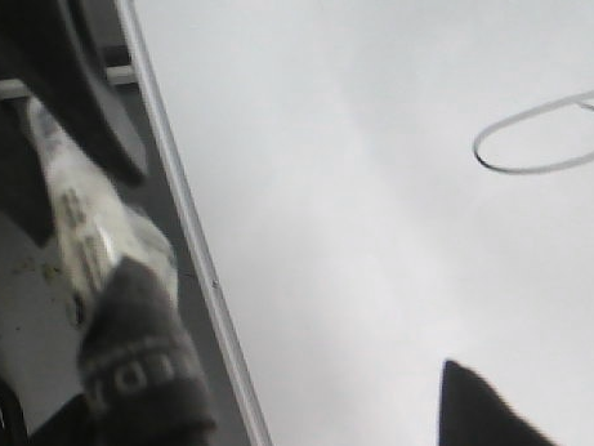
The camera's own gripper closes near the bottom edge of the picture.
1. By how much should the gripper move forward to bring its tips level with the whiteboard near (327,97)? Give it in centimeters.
~30.3 cm.
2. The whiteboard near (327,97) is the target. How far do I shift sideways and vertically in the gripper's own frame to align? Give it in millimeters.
Right by 32 mm, then up by 30 mm.
